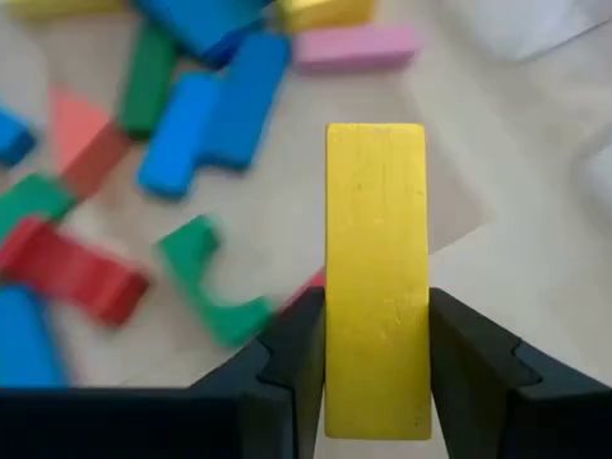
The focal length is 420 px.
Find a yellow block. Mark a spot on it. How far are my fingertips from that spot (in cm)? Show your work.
Where the fingertips would meet: pixel (377, 302), depth: about 10.9 cm
Yellow block: pixel (376, 295), depth: about 9.8 cm
Forward = object depth - fingertip depth = 9.8 - 10.9 = -1.1 cm
Right of the fingertips: about -0.1 cm
Down from the fingertips: about -0.3 cm
Distance = sqrt(forward^2 + right^2 + down^2) = sqrt((-1.1)^2 + (-0.1)^2 + (-0.3)^2) = 1.1 cm
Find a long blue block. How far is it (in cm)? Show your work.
Location: (170, 165)
Edges: (159, 125), (202, 142)
Span in the image = sqrt((202 - 159)^2 + (142 - 125)^2) = 46 px
Actual span: about 2.7 cm
Depth = focal length * actual span / span in the image = 420 * 2.7 / 46 = 24.7 cm
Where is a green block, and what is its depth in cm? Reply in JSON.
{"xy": [186, 247], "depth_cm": 20.6}
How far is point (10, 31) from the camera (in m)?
0.265
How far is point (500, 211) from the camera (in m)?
0.256
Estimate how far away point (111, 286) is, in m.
0.198
